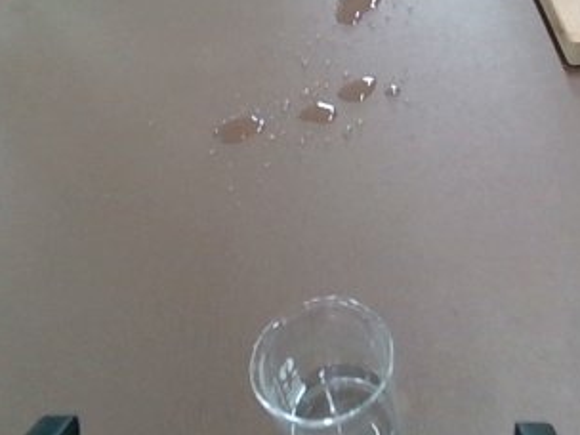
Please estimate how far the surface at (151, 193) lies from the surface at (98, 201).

Approximately 3.0 cm.

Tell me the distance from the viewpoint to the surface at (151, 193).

Approximately 40.9 cm.

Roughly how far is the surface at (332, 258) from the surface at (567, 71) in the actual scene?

Approximately 18.6 cm.

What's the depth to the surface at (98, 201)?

Approximately 41.2 cm.

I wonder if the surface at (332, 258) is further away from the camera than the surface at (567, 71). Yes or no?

No.

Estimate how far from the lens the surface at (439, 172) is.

Approximately 37.8 cm.

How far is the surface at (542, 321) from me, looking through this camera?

Approximately 30.8 cm.

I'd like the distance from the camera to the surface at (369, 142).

Approximately 40.5 cm.

